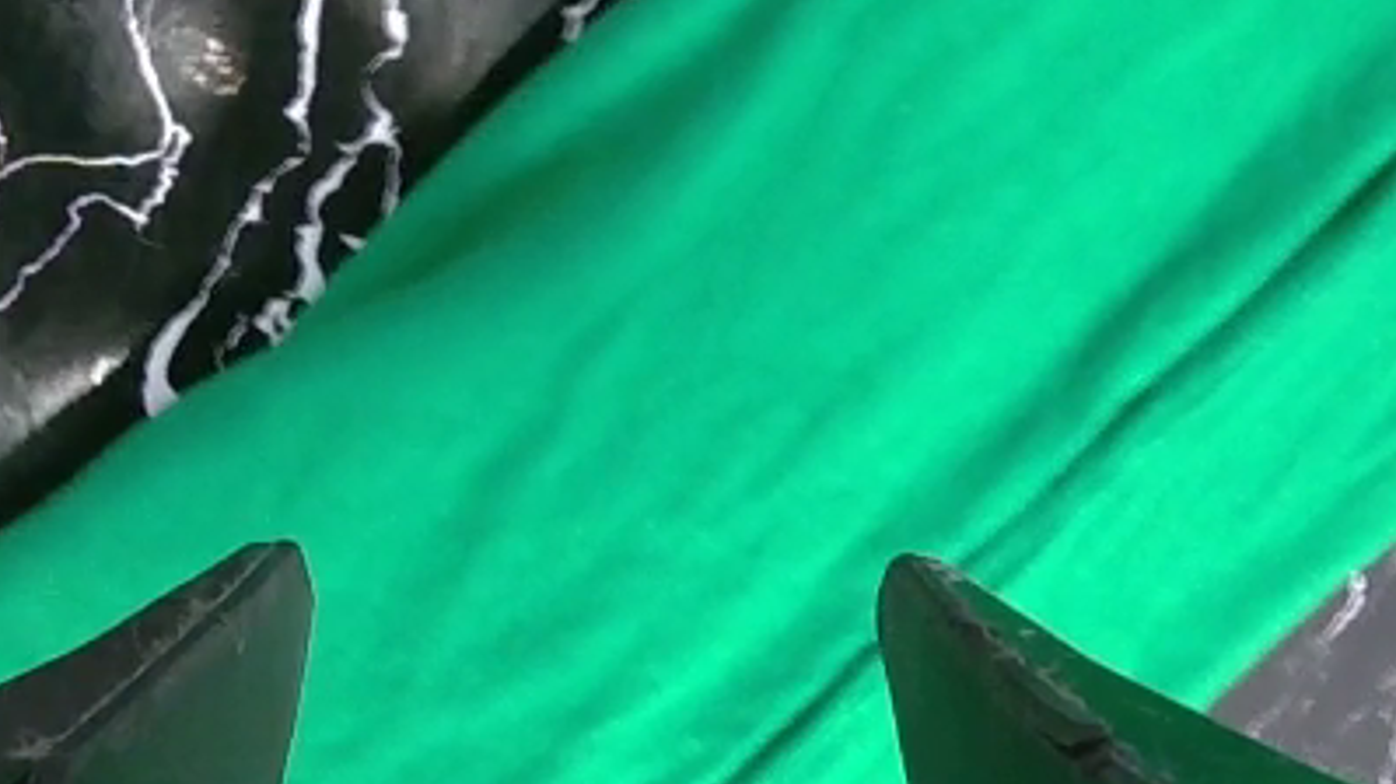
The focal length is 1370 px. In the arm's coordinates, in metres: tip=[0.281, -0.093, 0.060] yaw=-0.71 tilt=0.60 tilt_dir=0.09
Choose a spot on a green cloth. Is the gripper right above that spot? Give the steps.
Green cloth: at (1138, 159)
Spot straight below the gripper: (444, 411)
Gap right in the picture ≈ 0.117 m
Gap up in the picture ≈ 0.024 m
Picture right, in the arm's axes = (cos(yaw), sin(yaw)) = (cos(-0.71), sin(-0.71)) = (0.758, -0.652)
Picture up, in the arm's axes = (-sin(yaw), cos(yaw)) = (0.652, 0.758)
Move = gap right · picture right + gap up · picture up = 0.117 · (0.758, -0.652) + 0.024 · (0.652, 0.758) = (0.104, -0.058) m
Goal = tip + move = (0.281, -0.093) + (0.104, -0.058) = (0.385, -0.151) m
Distance to move = √(0.104² + (-0.058)²) = 0.119 m
Lined up (within 0.02 m)? 0.119 ≥ 0.02, so no
